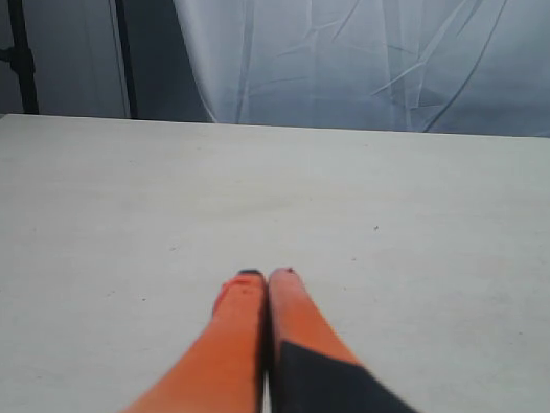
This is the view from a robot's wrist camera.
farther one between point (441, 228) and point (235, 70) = point (235, 70)
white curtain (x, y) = (379, 36)
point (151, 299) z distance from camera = 40.4 cm
